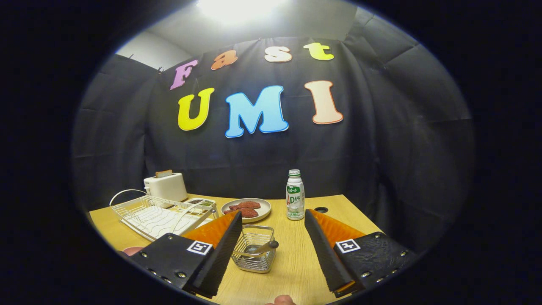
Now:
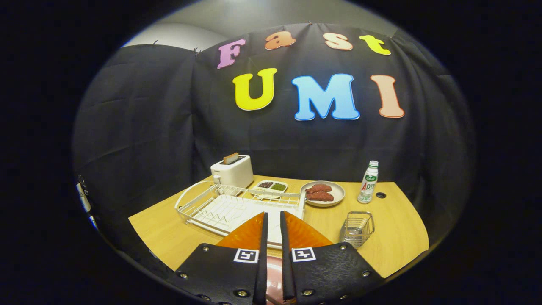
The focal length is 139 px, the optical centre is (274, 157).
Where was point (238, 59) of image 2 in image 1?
[187, 80]
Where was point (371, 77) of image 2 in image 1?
[306, 85]
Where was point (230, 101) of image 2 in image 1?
[173, 122]
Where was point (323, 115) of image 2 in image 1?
[251, 130]
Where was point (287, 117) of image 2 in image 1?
[219, 135]
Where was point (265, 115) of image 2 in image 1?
[200, 135]
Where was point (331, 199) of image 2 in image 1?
[254, 215]
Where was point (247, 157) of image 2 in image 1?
[179, 174]
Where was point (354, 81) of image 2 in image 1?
[285, 92]
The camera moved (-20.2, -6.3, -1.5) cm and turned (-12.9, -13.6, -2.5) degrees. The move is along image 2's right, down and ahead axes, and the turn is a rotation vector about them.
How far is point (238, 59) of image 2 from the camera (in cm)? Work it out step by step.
Same point in image 1: (187, 80)
Lens distortion: too large to triangulate
Depth: about 72.5 cm
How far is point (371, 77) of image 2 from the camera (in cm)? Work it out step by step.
Same point in image 1: (306, 85)
Lens distortion: too large to triangulate
Depth: about 48.4 cm
